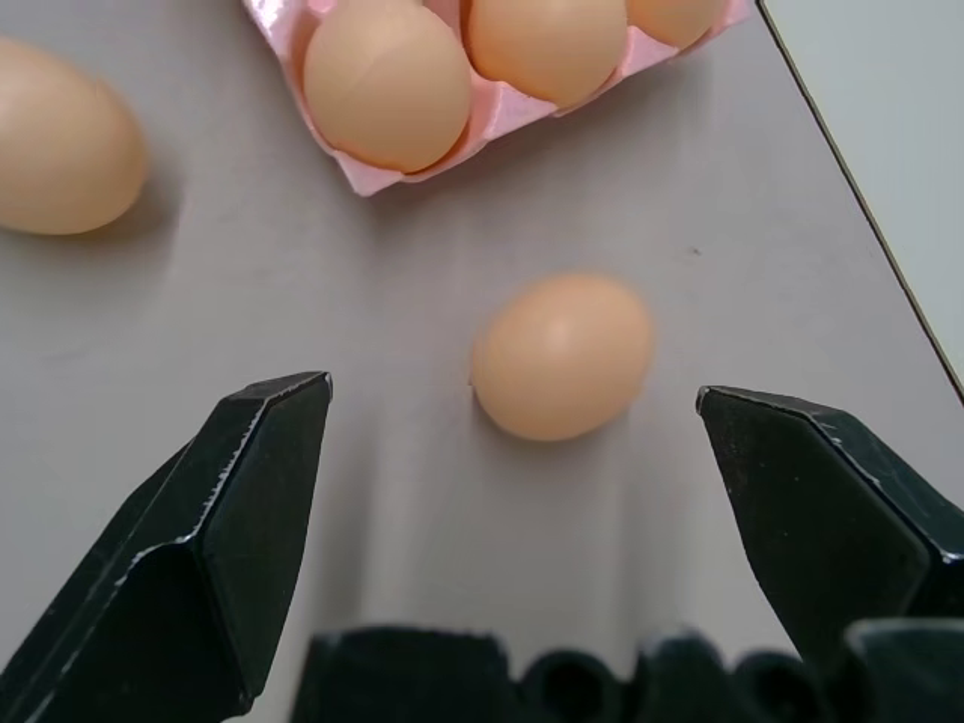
Take the pink carton at pixel x=503, y=109 as the reference point: in the frame, is the egg up or down from it?

Down.

Does the egg measure over 1 inch across?

Yep.

